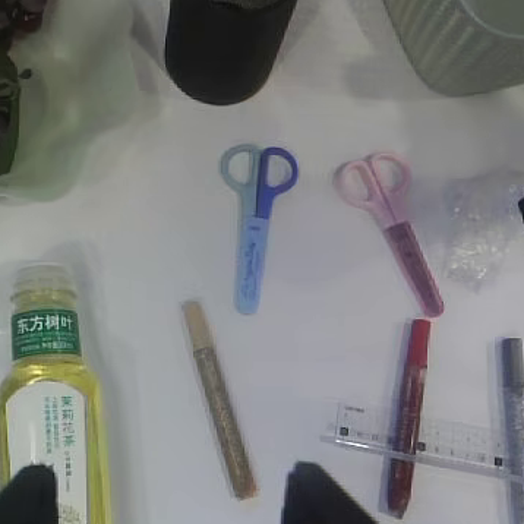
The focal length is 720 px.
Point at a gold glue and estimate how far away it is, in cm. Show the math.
Pixel: (217, 400)
Edge pixels: (188, 302), (247, 498)
Apparent size = √((247 − 188)² + (498 − 302)²) = 205 px
True size ≈ 13.0 cm
Distance = focal length × true size / apparent size = 720 × 13.0 / 205 = 45.7 cm
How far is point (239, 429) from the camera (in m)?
0.460
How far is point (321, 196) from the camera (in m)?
0.505
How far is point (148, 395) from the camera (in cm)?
46.4
